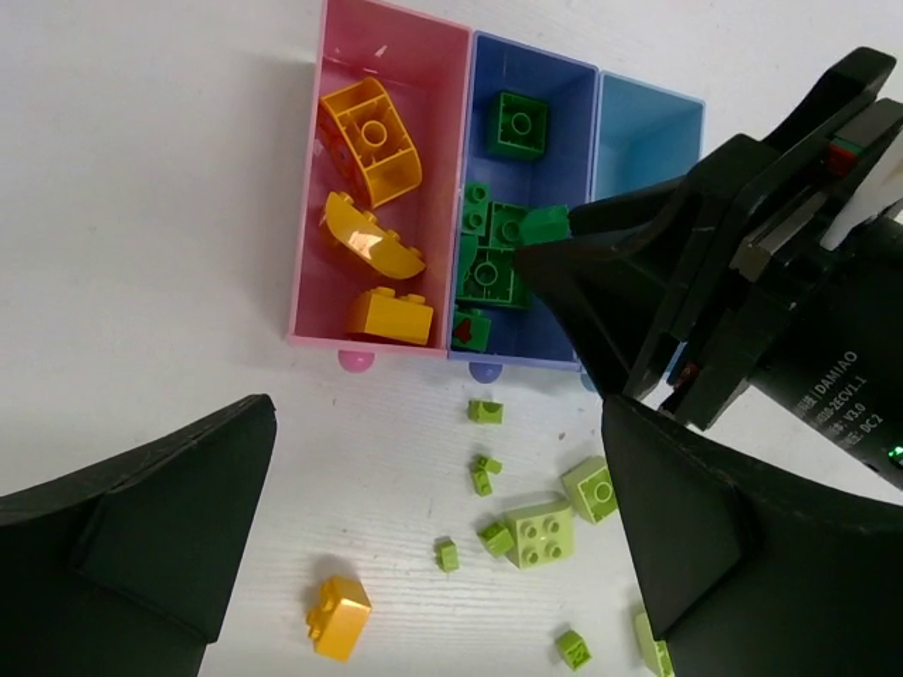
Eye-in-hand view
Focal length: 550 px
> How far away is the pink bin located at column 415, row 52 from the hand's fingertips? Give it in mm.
229 mm.
